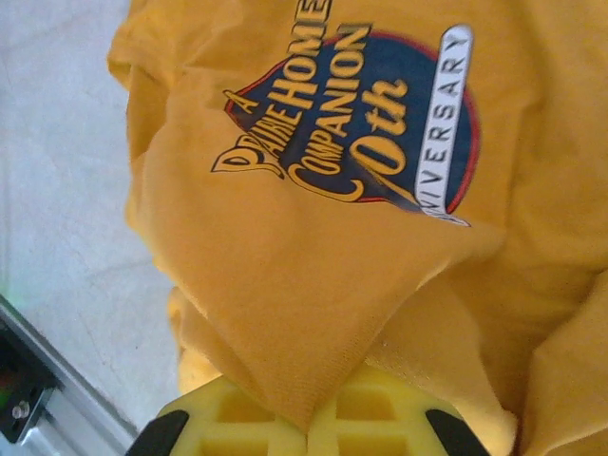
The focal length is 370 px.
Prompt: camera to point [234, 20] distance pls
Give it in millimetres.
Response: 281 mm

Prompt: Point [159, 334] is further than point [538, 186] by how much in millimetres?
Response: 86 mm

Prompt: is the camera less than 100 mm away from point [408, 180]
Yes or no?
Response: No

